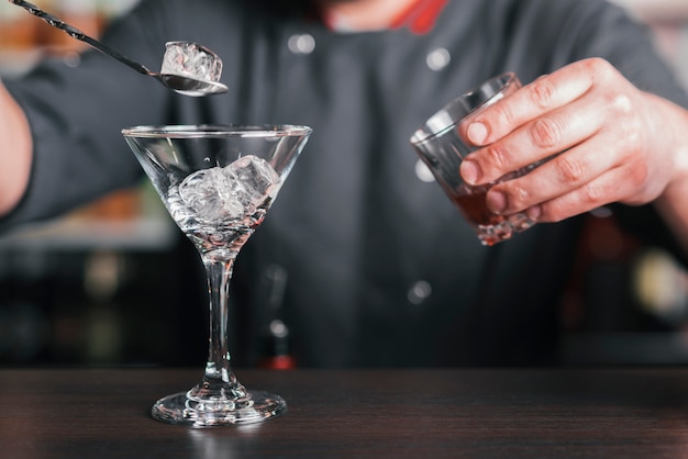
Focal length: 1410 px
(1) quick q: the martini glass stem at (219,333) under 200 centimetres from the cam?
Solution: yes
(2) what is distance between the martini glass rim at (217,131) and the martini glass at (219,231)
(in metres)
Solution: 0.060 metres
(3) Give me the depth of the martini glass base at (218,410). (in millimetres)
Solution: 791 millimetres
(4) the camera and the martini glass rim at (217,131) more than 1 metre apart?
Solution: no
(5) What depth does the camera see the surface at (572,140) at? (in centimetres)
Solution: 85.5 centimetres
